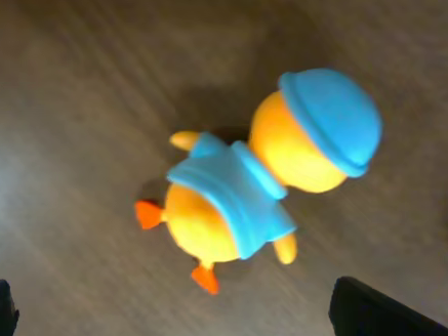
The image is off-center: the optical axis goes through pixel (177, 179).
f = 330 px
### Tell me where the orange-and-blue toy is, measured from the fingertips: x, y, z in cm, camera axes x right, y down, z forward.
(5.5, -5.4, 3.2)

